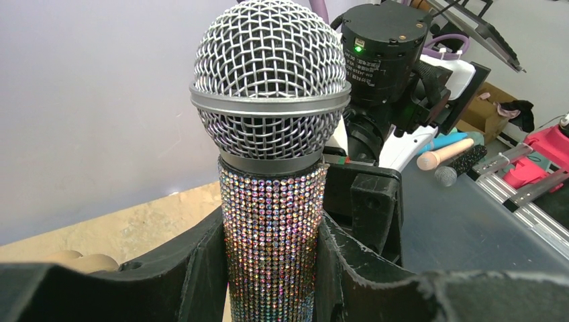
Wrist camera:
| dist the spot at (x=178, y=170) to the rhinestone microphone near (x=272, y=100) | 63.1 cm |
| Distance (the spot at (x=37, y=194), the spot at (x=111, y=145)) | 15.9 cm |
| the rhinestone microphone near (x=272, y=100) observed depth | 7.4 cm |
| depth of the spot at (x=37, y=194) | 52.8 cm |
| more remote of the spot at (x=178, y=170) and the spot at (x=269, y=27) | the spot at (x=178, y=170) |
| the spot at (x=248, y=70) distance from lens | 7.5 cm |
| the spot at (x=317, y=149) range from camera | 9.1 cm |
